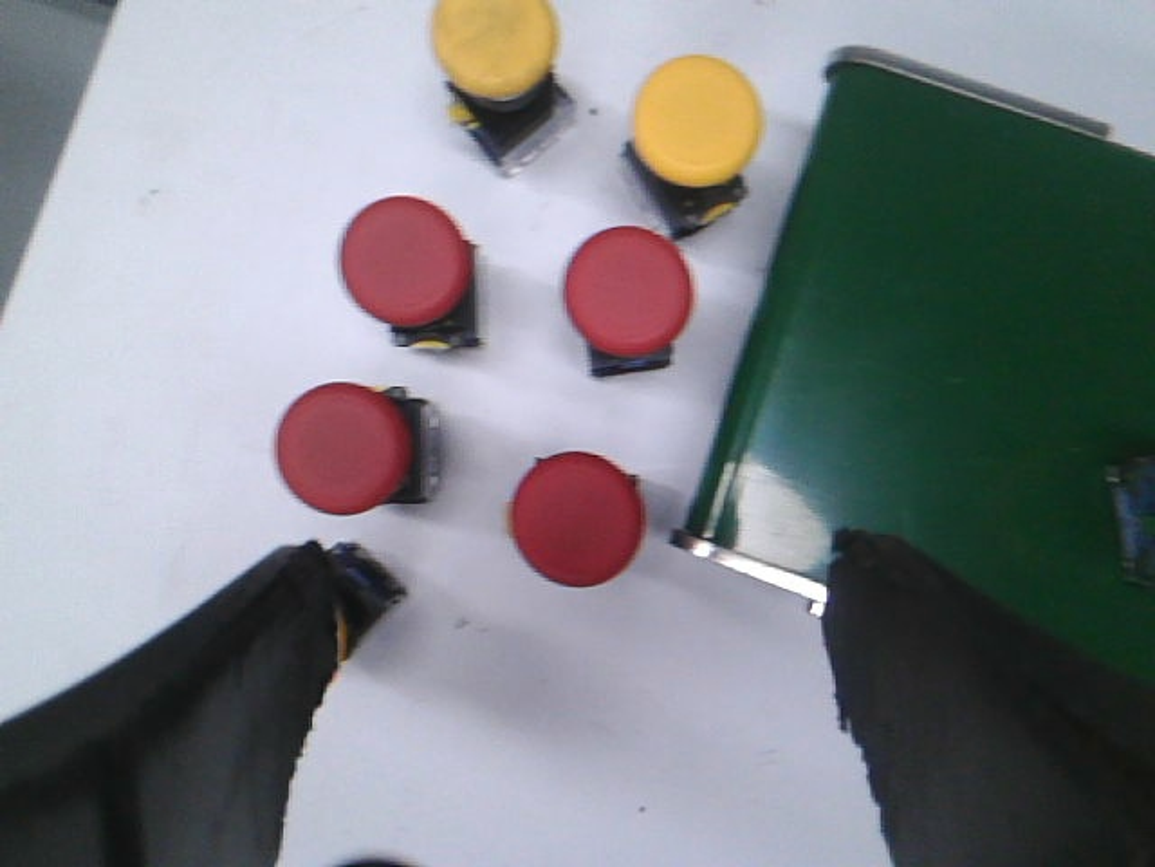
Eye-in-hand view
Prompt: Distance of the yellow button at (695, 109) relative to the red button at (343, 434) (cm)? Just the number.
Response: 13.8

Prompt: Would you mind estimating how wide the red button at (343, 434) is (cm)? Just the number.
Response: 3.8

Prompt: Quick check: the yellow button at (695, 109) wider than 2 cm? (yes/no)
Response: Yes

